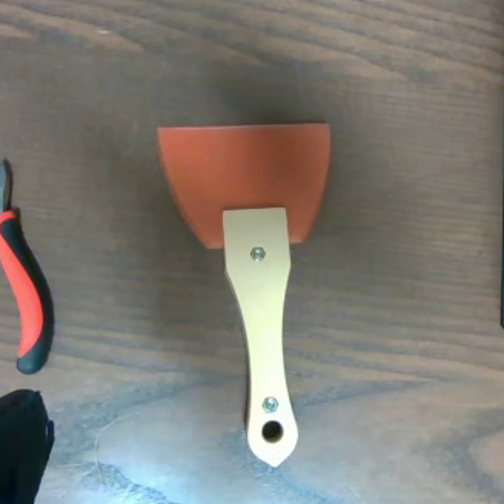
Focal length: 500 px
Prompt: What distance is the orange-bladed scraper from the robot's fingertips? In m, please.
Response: about 0.195m

